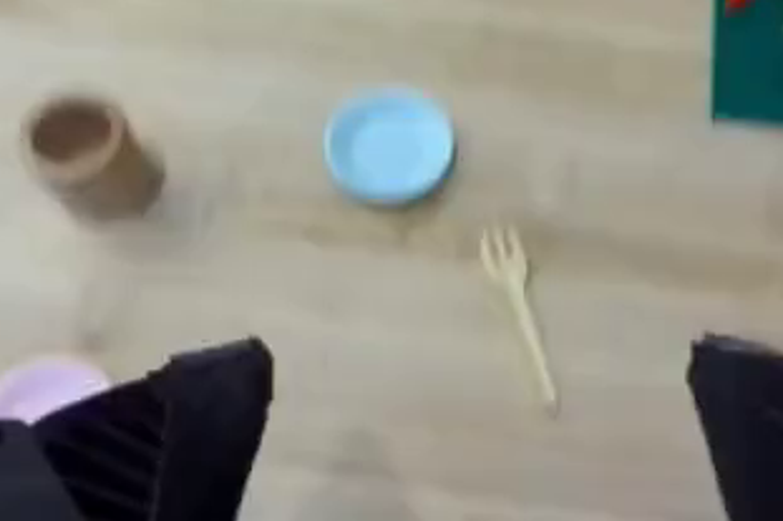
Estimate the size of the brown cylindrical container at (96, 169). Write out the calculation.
Real span ~ 7.7 cm
Edge pixels: (48, 101), (131, 215)
Span in the image = sqrt((131 - 48)**2 + (215 - 101)**2) = 141 px
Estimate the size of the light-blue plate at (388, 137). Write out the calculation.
Real span ~ 7.9 cm
Edge pixels: (326, 147), (454, 147)
Span in the image = 454 - 326 = 128 px
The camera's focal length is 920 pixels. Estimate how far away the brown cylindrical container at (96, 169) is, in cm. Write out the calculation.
Depth = focal length * real span / span in the image = 920 * 7.7 / 141 = 50.2 cm
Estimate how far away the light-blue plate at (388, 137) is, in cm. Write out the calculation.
Depth = focal length * real span / span in the image = 920 * 7.9 / 128 = 56.8 cm
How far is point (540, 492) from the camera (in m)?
0.494
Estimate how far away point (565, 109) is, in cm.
59.2
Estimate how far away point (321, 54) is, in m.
0.606
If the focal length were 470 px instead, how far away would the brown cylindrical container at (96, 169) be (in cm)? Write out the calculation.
Depth = focal length * real span / span in the image = 470 * 7.7 / 141 = 25.7 cm
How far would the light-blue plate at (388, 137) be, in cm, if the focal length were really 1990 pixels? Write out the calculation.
Depth = focal length * real span / span in the image = 1990 * 7.9 / 128 = 122.8 cm
